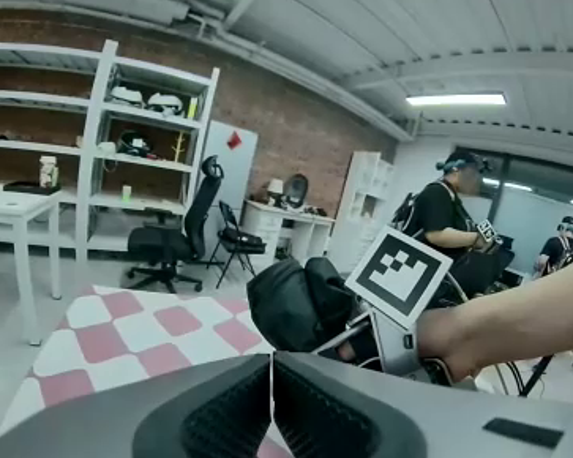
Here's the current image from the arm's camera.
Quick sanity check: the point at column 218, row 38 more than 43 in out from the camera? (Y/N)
Y.
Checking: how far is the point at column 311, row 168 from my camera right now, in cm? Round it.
Looks like 377 cm.
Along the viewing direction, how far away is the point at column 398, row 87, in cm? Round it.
313 cm from the camera.
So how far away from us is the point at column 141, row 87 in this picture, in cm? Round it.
About 223 cm.
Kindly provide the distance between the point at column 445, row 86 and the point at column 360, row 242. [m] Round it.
Estimated: 2.68 m.
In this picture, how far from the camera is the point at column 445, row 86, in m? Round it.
Maybe 2.68 m.
